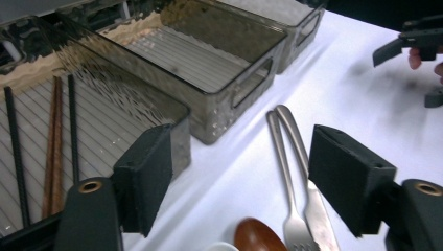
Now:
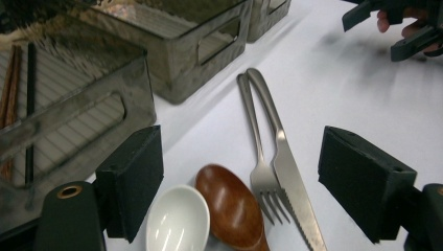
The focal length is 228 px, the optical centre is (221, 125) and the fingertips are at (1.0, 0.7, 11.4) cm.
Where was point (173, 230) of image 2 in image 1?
out of view
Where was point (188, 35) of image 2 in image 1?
[227, 87]
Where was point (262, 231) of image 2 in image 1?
out of view
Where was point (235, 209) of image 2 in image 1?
out of view
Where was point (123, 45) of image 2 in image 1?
[167, 99]
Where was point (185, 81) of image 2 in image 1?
[219, 122]
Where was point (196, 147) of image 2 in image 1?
[231, 194]
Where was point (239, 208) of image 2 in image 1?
out of view
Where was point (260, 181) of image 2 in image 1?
[293, 234]
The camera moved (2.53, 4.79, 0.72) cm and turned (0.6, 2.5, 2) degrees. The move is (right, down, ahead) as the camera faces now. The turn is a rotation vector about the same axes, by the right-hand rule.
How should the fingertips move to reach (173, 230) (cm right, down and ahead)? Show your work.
In image 1: out of view, so can't triangulate
Depth ≈ 16.4 cm
Right of the camera = (x - centre x) * depth / focal length = (173 - 221) * 16.4 / 228 = -3.5 cm
Down from the camera = (y - centre y) * depth / focal length = (230 - 125) * 16.4 / 228 = 7.6 cm
Offset = (right, down, depth) - fingertips = (-3.5, 7.6, 16.4) - (1.0, 0.7, 11.4) = (-4.5, 6.9, 5.0) cm
Is that point where the fingertips would close? no
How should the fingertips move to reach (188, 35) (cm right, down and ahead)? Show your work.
In image 1: (227, 87)
Lens distortion: small
Without the rotation = (227, 87) rotated by (-0.6, -2.5, -2) degrees = (216, 89)
Disparity in y = 89 - 35 = 54 px
Pixels from centre = 89 - 125 = -36 px
Depth = (focal length * move down - pixels from centre * move ahead) / disparity = (228 * 4.79 - (-36) * 0.72) / 54 = (1092.12 - (-25.92)) / 54 = 1118.04 / 54 = 20.7 cm
Right of the camera = (x - centre x) * depth / focal length = (188 - 221) * 20.7 / 228 = -3.0 cm
Down from the camera = (y - centre y) * depth / focal length = (35 - 125) * 20.7 / 228 = -8.2 cm
Offset = (right, down, depth) - fingertips = (-3.0, -8.2, 20.7) - (1.0, 0.7, 11.4) = (-4.0, -8.9, 9.3) cm
Is that point where the fingertips would close? no
